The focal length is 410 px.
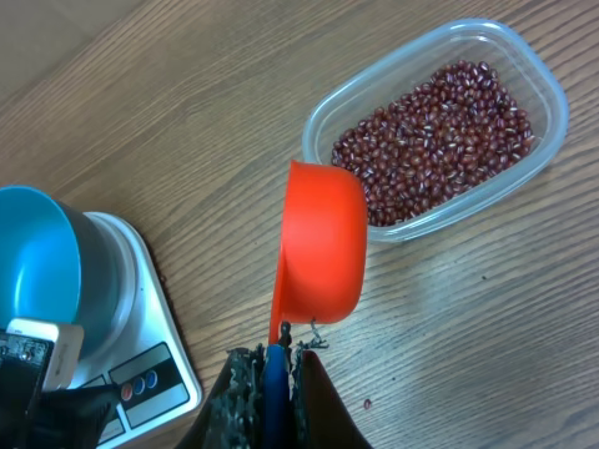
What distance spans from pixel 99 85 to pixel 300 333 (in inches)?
14.34

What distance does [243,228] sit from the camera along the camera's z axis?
37.3cm

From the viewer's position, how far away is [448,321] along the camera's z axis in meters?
0.31

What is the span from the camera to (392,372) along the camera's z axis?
314mm

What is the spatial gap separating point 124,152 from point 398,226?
316 millimetres

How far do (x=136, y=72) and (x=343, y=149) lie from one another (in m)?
0.28

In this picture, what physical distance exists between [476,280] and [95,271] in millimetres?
291

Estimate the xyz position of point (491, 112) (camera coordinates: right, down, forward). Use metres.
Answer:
(0.134, -0.078, 0.287)

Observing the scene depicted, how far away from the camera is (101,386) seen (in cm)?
32.9

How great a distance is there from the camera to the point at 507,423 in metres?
0.29

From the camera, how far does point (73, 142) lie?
0.46 m

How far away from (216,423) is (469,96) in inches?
11.66

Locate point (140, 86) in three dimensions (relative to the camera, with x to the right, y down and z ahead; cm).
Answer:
(-17.6, -15.3, 44.1)

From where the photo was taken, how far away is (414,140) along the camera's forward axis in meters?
0.29

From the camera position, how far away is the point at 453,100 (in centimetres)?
29.7

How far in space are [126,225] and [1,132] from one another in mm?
261

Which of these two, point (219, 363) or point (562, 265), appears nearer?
point (562, 265)

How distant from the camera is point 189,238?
38.8cm

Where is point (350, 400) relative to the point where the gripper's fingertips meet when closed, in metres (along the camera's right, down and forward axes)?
(0.043, 0.104, 0.225)

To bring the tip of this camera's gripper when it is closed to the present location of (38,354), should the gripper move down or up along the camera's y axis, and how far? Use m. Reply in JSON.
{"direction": "down", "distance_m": 0.045}

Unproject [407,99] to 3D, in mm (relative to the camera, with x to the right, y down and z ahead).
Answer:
(82, -95, 310)

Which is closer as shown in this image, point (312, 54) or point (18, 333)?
point (18, 333)

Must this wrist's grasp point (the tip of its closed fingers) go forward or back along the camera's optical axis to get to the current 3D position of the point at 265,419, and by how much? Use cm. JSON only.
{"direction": "back", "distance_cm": 3.3}

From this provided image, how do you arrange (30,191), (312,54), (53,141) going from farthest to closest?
(53,141) → (312,54) → (30,191)

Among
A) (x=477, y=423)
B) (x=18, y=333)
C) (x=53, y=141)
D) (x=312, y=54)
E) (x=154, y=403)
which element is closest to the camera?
(x=18, y=333)

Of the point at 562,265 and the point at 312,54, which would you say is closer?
the point at 562,265

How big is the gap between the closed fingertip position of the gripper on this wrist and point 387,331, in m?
0.24
